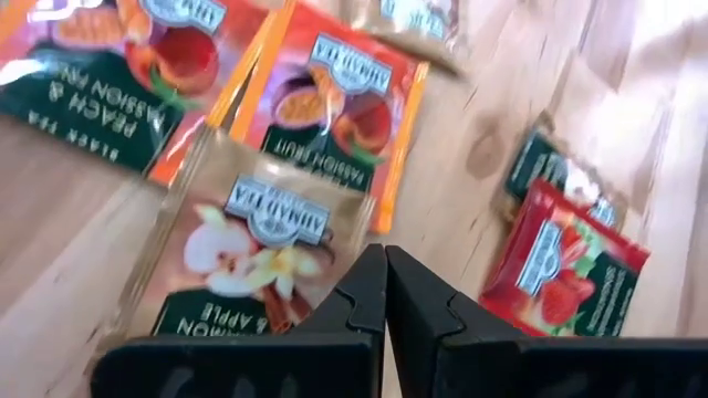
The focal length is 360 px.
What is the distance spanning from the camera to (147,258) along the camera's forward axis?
0.10 m

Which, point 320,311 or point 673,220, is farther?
point 673,220

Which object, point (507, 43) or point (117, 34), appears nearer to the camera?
point (117, 34)

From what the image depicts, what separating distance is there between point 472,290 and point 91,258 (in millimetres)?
136

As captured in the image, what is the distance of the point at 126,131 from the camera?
10.7 cm

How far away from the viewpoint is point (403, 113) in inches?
5.79

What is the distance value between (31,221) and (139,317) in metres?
0.04

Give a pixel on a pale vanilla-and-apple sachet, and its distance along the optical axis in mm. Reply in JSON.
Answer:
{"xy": [260, 249], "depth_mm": 114}

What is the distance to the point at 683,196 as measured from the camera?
8.97 inches

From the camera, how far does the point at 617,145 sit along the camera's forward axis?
0.21m

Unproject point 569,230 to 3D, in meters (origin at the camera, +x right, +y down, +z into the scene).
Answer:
(0.099, 0.013, 0.165)

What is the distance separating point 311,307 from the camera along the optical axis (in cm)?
11.9

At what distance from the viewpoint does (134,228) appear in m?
0.11

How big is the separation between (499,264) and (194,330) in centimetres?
12.2

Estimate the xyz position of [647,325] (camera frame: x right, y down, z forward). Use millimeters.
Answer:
(158, 67, 191)

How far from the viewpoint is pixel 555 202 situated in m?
0.16

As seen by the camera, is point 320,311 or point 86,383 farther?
point 86,383

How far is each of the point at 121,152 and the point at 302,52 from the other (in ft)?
0.23
